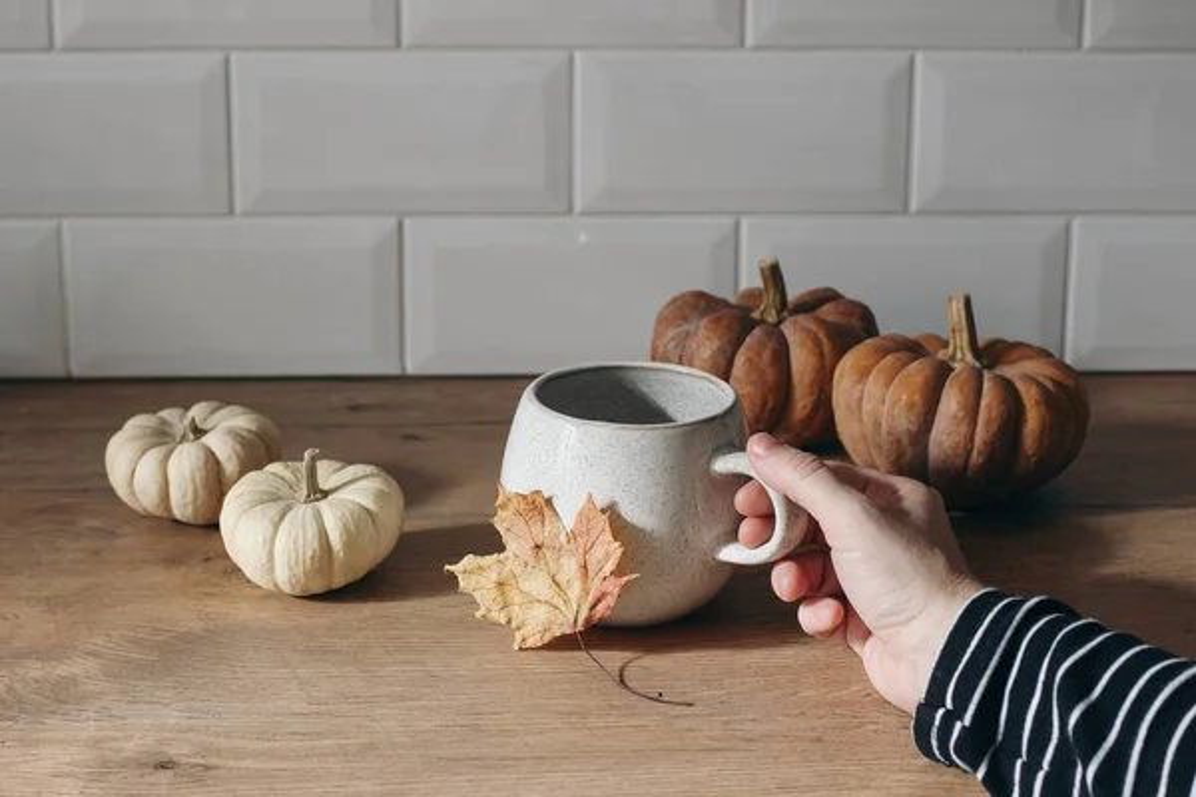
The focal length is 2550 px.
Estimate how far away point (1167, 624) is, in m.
1.056
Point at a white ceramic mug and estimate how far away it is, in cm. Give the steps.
Location: (648, 475)
Opposite edges: (545, 375), (736, 562)
Size in the image = sqrt((736 - 545)**2 + (562 - 375)**2) = 267 px
Actual size ~ 10.8 cm
Distance from the camera = focal length * actual size / size in the image = 2550 * 10.8 / 267 = 103.1 cm
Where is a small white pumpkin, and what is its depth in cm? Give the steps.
Location: (311, 523)
Opposite edges: (222, 536), (405, 509)
Size in the image = sqrt((405 - 222)**2 + (536 - 509)**2) = 185 px
Actual size ~ 7.8 cm
Distance from the camera = focal length * actual size / size in the image = 2550 * 7.8 / 185 = 107.5 cm
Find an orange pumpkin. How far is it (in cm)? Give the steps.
Location: (961, 411)
Opposite edges: (834, 393), (1087, 429)
Size in the image = sqrt((1087 - 834)**2 + (429 - 393)**2) = 256 px
Actual size ~ 11.7 cm
Distance from the camera = focal length * actual size / size in the image = 2550 * 11.7 / 256 = 116.5 cm
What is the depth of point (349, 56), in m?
1.363
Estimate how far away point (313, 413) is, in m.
1.333
